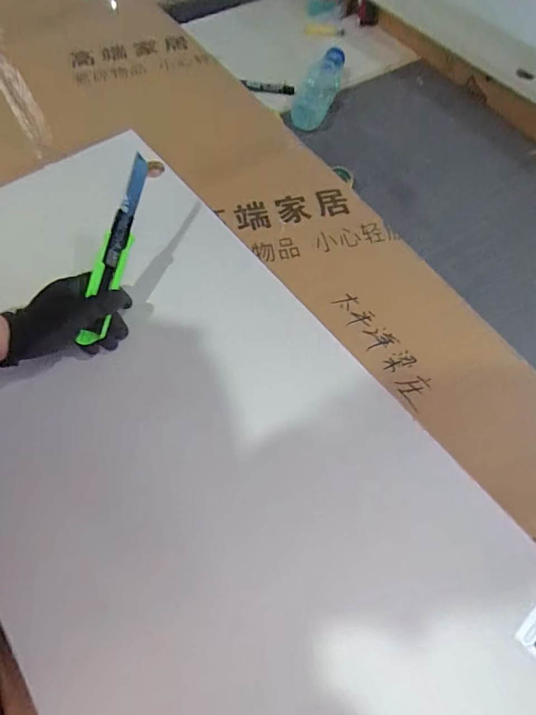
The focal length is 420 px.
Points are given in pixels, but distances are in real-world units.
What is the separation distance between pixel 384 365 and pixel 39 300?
0.38 meters

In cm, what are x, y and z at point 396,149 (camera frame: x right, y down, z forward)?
(20.7, -33.6, 68.7)

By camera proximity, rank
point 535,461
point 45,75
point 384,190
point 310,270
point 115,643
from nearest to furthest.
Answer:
1. point 115,643
2. point 535,461
3. point 310,270
4. point 384,190
5. point 45,75

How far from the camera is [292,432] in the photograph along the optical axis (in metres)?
0.43

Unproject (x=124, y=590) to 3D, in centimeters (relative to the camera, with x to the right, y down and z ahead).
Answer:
(-13.6, 22.2, 40.5)

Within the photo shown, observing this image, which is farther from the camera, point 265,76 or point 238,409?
point 265,76

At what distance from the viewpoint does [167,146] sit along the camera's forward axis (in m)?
1.00

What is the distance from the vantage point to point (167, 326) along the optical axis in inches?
19.64

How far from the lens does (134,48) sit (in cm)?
81.6

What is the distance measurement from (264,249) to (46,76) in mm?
683

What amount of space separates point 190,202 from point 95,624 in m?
0.50

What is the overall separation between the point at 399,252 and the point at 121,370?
0.38 m

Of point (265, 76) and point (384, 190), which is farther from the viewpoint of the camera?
point (265, 76)

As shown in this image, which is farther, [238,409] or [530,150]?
[530,150]

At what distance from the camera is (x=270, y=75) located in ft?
2.94

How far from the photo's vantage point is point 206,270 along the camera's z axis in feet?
1.72

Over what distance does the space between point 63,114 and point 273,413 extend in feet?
2.94

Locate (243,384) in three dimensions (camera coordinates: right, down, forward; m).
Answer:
(-0.028, 0.030, 0.474)

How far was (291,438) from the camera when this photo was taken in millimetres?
427

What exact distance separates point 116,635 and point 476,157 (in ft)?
2.69

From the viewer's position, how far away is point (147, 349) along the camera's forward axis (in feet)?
1.60

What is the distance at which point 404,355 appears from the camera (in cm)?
49.1

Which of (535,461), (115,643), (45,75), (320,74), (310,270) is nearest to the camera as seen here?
(115,643)
